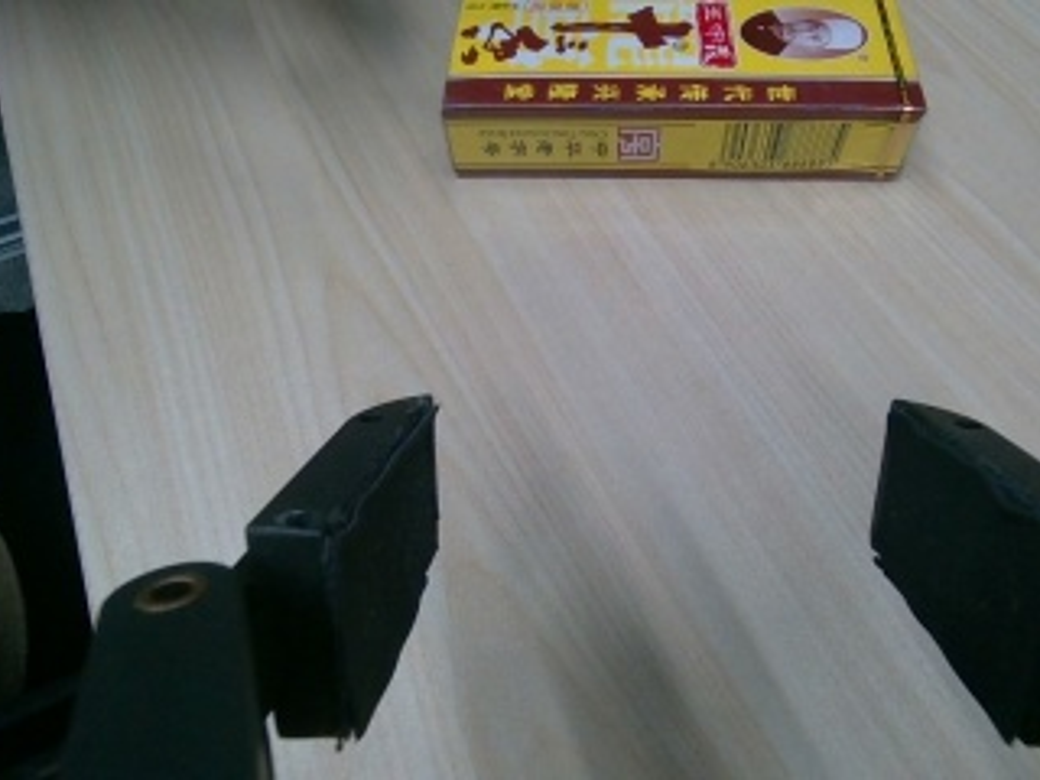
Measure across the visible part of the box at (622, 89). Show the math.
Actual size ≈ 11.9 cm
Edge pixels: (446, 89), (921, 89)
Size in pixels = 921 − 446 = 475 px
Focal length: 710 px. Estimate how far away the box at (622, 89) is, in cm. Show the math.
Distance = focal length × actual size ÷ size in pixels = 710 × 11.9 ÷ 475 = 17.8 cm
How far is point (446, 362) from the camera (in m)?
0.17
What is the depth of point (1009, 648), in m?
0.07
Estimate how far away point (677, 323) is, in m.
0.17
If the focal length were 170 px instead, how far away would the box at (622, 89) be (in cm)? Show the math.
Distance = focal length × actual size ÷ size in pixels = 170 × 11.9 ÷ 475 = 4.3 cm
